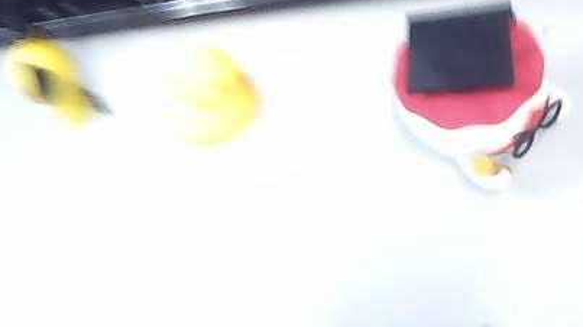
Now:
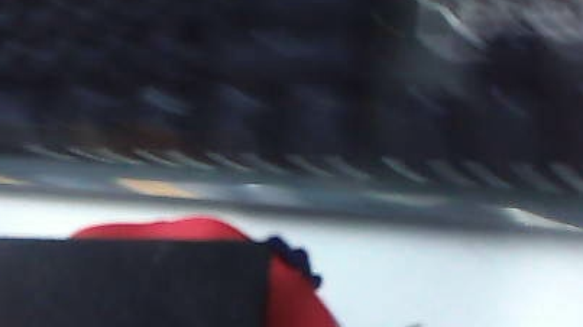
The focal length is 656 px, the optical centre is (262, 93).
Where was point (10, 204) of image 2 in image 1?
[199, 28]
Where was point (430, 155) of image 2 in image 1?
out of view
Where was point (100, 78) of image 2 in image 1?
out of view
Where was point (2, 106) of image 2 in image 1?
out of view
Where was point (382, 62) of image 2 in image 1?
out of view
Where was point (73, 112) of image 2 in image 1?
out of view
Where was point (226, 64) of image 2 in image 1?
out of view
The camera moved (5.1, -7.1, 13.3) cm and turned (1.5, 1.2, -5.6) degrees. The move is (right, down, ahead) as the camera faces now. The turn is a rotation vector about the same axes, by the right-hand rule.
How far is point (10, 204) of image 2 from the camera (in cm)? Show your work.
Same point in image 1: (199, 28)
Lens distortion: small
With the camera's turn undone = (199, 28) rotated by (-1.5, -1.2, 5.6) degrees = (191, 39)
Disparity in x = 191 - 10 = 181 px
Pixels from centre = 191 - 262 = -71 px
Depth = (focal length * move right - pixels from centre * move ahead) / disparity = (656 * 5.1 - (-71) * 13.3) / 181 = (3345.6 - (-944.3)) / 181 = 4289.9 / 181 = 23.7 cm
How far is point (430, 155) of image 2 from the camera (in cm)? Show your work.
Same point in image 1: out of view, so can't triangulate
Depth: about 16.8 cm
